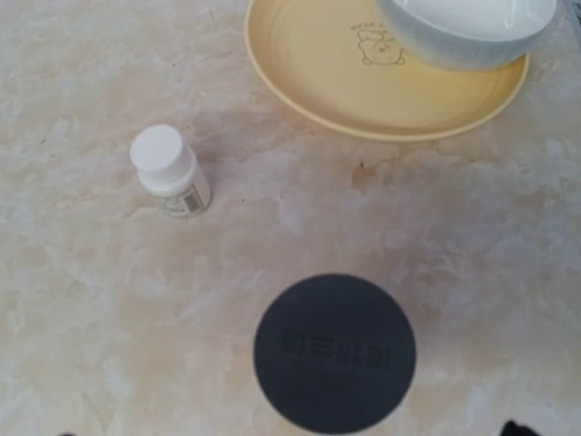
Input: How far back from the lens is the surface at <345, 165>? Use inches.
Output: 11.4
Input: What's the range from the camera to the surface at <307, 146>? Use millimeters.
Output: 297
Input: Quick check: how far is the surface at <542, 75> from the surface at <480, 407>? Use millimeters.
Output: 241
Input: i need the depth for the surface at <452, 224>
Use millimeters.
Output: 269
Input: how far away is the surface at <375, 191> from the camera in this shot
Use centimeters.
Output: 28.1
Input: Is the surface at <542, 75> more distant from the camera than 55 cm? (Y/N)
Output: N
